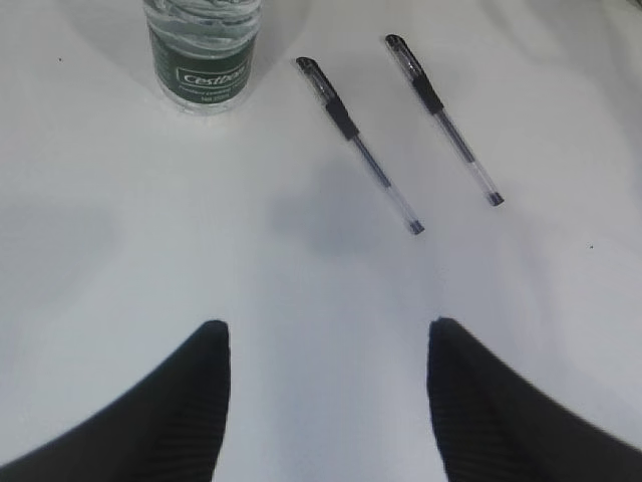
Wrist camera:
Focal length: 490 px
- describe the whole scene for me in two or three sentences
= the view looks down on a plain white surface, with two dark gripper fingers poking in from the bottom and open space between them. two pens with black caps and clear barrels lie roughly parallel to each other toward the upper right. at the upper left there's the lower part of a clear bottle with a dark green label, and soft shadows fall across the surface.
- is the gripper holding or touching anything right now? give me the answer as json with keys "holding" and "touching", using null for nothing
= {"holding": null, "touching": null}
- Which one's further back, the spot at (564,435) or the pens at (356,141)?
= pens at (356,141)
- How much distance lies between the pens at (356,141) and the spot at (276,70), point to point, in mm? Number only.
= 76
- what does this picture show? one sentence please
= a gripper's two dark fingers reach in over a white surface with two black-and-clear pens and a clear bottle with a green label on it.
